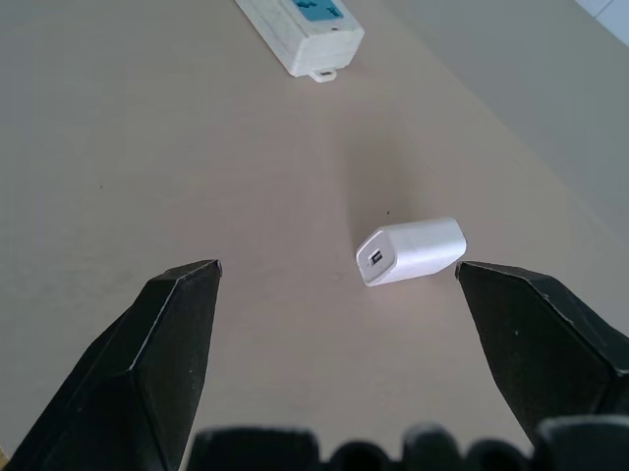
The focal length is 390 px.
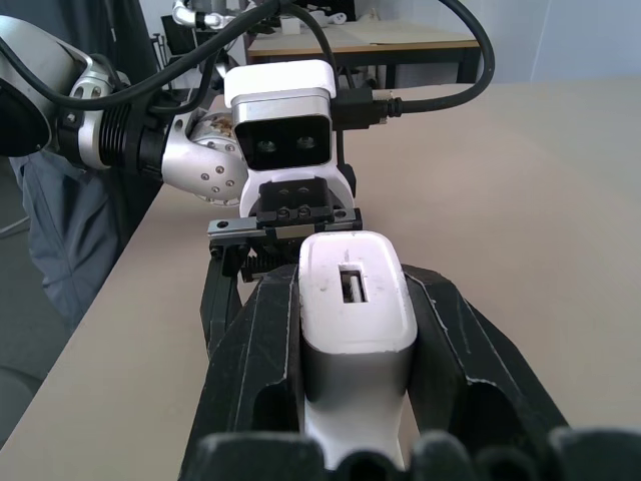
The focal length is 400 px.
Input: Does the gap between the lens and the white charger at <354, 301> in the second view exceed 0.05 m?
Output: Yep
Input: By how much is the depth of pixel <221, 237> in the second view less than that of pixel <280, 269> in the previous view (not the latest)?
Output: 0.037 m
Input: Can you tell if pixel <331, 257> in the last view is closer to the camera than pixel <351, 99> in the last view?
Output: Yep
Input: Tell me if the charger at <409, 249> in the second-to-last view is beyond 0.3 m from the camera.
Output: Nope
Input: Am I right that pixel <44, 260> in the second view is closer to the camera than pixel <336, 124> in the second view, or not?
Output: Nope
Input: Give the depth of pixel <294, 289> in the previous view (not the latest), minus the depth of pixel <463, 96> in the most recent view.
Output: 0.029 m
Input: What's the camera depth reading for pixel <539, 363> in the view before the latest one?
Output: Around 0.071 m
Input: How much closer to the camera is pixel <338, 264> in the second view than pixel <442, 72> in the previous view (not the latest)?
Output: 0.279 m
